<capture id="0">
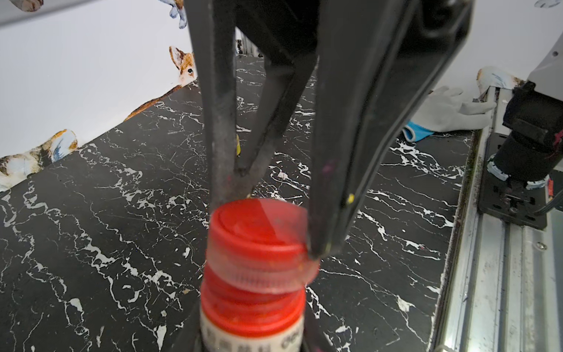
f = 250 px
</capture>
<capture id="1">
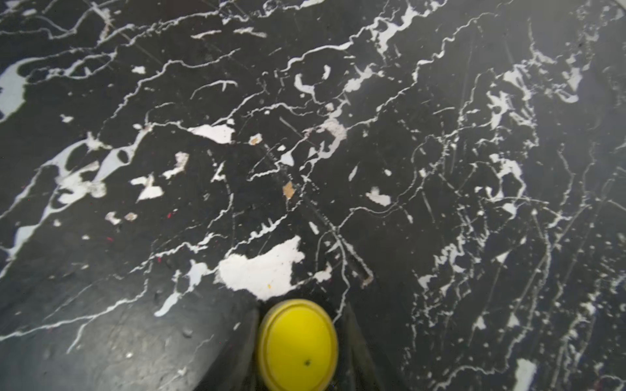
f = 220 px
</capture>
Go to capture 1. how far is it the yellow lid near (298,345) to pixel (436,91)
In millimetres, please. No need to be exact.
170
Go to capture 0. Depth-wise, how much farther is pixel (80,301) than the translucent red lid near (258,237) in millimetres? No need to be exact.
230
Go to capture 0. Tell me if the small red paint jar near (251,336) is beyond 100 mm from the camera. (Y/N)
N
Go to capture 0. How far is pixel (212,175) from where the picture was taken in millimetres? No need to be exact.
77
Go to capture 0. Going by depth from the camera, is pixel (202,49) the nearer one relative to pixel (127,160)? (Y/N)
Y
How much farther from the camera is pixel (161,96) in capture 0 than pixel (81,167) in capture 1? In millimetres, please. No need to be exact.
587
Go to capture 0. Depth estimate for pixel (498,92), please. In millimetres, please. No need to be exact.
634
